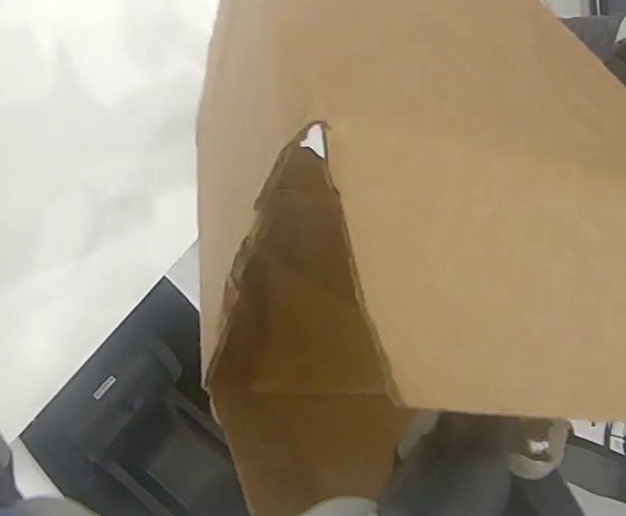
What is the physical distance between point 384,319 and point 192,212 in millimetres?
301

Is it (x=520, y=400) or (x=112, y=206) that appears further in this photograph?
(x=112, y=206)

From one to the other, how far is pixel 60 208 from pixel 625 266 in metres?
0.26

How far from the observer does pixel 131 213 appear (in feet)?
1.03

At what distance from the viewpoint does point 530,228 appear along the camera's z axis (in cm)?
8.6

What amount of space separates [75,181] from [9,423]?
0.448ft

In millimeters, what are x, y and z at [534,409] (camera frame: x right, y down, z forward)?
(28, 19, 75)

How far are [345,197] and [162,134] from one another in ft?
0.91

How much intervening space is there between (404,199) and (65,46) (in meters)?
0.26

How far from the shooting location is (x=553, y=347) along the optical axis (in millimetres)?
80

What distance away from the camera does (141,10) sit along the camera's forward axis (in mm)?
299

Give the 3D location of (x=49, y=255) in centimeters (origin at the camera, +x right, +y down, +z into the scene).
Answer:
(-14.3, 0.0, 27.2)

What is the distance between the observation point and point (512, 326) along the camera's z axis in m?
0.08

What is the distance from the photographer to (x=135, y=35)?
0.30 m

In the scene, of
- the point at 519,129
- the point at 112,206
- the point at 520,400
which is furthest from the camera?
the point at 112,206

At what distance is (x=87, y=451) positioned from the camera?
2.481 ft

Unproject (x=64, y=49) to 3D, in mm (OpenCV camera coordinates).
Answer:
(-133, -114, 261)

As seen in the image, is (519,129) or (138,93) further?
(138,93)

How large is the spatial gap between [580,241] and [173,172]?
288mm

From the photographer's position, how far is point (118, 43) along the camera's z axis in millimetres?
289

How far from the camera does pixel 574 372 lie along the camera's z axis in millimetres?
80

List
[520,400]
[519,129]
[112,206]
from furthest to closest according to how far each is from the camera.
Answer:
[112,206]
[519,129]
[520,400]
